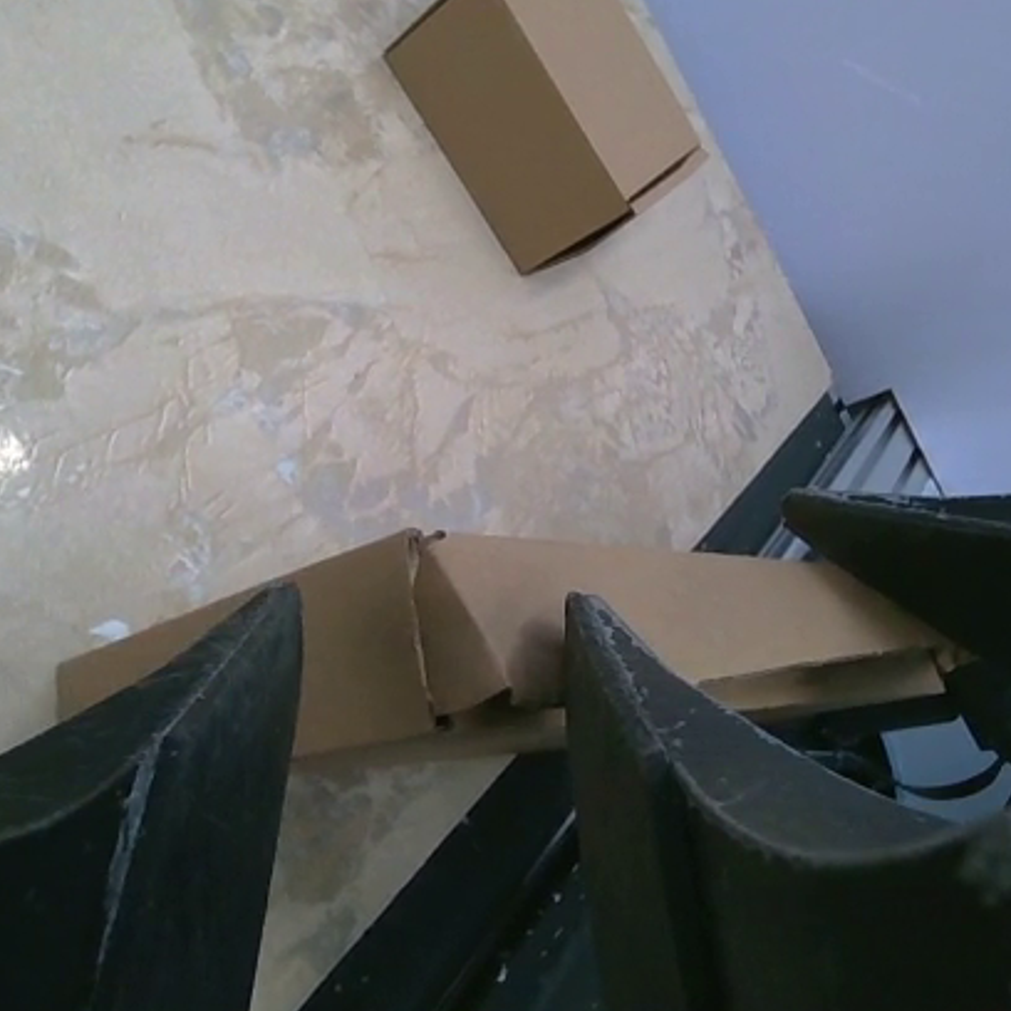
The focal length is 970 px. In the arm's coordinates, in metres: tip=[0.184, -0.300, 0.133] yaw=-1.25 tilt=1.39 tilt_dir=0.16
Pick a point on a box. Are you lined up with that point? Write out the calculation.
Box: pixel (434, 633)
Where the gripper would land if lowered straight down: (398, 627)
Offset right in the image ≈ 0.004 m
Offset up in the image ≈ 0.000 m
Image right, in the arm's axes = (cos(yaw), sin(yaw)) = (cos(-1.25), sin(-1.25)) = (0.315, -0.949)
Image up, in the arm's axes = (-sin(yaw), cos(yaw)) = (0.949, 0.315)
Move = offset right · image right + offset up · image up = 0.004 · (0.315, -0.949) + 0.000 · (0.949, 0.315) = (0.001, -0.004) m
Target = tip + move = (0.184, -0.300) + (0.001, -0.004) = (0.185, -0.304) m
Length of the move = √(0.001² + (-0.004)²) = 0.004 m
Lined up (within 0.02 m)? 0.004 < 0.02, so yes
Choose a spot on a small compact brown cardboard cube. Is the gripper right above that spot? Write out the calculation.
Small compact brown cardboard cube: pixel (529, 75)
Where the gripper would land if lowered straight down: (398, 627)
Offset right in the image ≈ 0.101 m
Offset up in the image ≈ 0.260 m
Image right, in the arm's axes = (cos(yaw), sin(yaw)) = (cos(-1.25), sin(-1.25)) = (0.315, -0.949)
Image up, in the arm's axes = (-sin(yaw), cos(yaw)) = (0.949, 0.315)
Move = offset right · image right + offset up · image up = 0.101 · (0.315, -0.949) + 0.260 · (0.949, 0.315) = (0.279, -0.014) m
Target = tip + move = (0.184, -0.300) + (0.279, -0.014) = (0.463, -0.314) m
Length of the move = √(0.279² + (-0.014)²) = 0.279 m
Lined up (within 0.02 m)? 0.279 ≥ 0.02, so no
